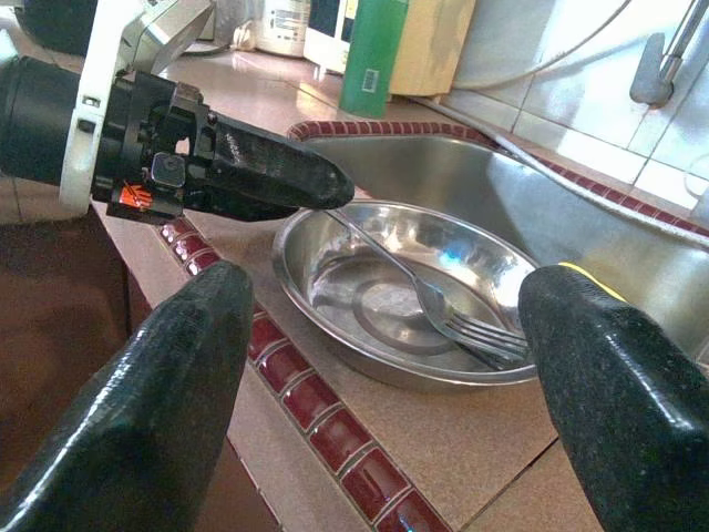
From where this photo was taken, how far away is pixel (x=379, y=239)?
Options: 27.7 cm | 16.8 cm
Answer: 27.7 cm
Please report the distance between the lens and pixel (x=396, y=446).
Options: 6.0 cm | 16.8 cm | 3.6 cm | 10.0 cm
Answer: 16.8 cm
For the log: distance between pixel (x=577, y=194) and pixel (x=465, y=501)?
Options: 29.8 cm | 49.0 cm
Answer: 49.0 cm
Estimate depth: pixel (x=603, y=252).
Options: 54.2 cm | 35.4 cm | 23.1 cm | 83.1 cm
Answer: 54.2 cm
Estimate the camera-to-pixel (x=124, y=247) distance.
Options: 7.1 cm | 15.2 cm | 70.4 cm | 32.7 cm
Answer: 32.7 cm
